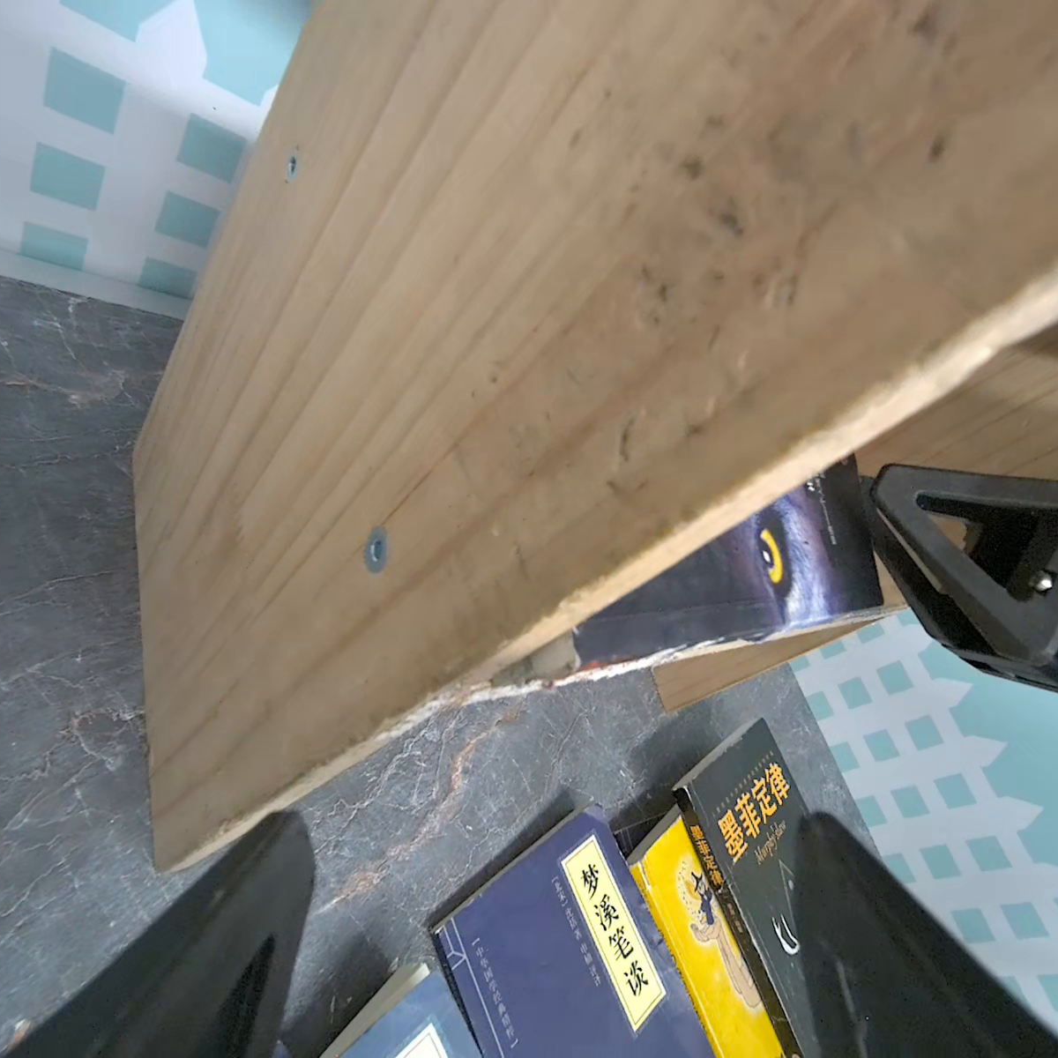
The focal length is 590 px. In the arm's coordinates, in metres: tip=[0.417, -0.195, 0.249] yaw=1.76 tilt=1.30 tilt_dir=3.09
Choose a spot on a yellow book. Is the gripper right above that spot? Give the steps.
Yellow book: pixel (669, 875)
Going straight down, the gripper lands at: (149, 1001)
Error right in the picture ≈ 0.283 m
Error up in the picture ≈ 0.074 m
Picture right, in the arm's axes = (cos(yaw), sin(yaw)) = (cos(1.76), sin(1.76)) = (-0.188, 0.982)
Picture up, in the arm's axes = (-sin(yaw), cos(yaw)) = (-0.982, -0.188)
Move = error right × picture right + error up × picture up = 0.283 × (-0.188, 0.982) + 0.074 × (-0.982, -0.188) = (-0.126, 0.264) m
New position = tip + move = (0.417, -0.195) + (-0.126, 0.264) = (0.291, 0.069) m
Length of the move = √((-0.126)² + 0.264²) = 0.293 m
Lined up (within 0.02 m)? 0.293 ≥ 0.02, so no
